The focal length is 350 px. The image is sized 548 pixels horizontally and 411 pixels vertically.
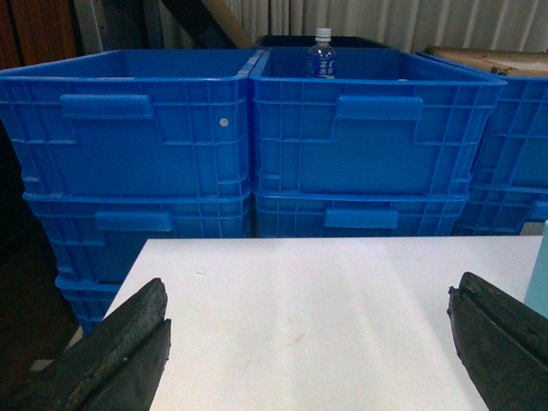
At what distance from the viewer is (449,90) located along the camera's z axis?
1.392 ft

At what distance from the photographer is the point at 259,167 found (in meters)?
0.492

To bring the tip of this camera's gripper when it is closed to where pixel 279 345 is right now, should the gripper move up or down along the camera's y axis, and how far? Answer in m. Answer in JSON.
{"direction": "down", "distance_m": 0.108}

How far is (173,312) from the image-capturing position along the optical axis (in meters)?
0.378

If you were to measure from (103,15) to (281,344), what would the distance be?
2.739 feet

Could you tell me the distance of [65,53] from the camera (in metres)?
0.809

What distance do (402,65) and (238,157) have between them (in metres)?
0.527

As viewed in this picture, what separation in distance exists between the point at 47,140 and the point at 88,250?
0.176m

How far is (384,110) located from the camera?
0.423m

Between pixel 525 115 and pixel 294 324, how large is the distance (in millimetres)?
428

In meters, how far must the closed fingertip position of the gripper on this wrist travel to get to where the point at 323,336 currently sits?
0.270

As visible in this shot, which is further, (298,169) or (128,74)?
(128,74)

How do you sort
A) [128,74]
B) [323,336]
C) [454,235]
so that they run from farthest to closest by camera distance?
[128,74] → [454,235] → [323,336]

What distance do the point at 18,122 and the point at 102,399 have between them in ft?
1.558

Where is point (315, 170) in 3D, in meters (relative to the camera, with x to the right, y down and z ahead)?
(0.045, -0.059, 0.482)

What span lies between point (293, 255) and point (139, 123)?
25.6 centimetres

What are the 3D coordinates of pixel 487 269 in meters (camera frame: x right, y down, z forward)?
(0.263, 0.072, 0.443)

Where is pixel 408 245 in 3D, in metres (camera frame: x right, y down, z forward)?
(0.177, 0.045, 0.486)

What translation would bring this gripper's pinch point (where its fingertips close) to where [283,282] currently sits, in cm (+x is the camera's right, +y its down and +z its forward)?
(-0.8, 6.2, 32.0)

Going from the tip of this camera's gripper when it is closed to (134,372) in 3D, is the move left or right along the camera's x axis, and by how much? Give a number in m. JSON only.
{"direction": "left", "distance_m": 0.044}

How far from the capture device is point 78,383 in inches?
2.49

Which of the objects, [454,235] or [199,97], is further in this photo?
[454,235]

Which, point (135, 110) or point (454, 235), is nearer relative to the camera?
point (135, 110)

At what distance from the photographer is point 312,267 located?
44.5cm

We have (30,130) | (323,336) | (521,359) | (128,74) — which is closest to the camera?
(521,359)

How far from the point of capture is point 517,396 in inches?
3.13

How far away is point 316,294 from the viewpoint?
402 mm
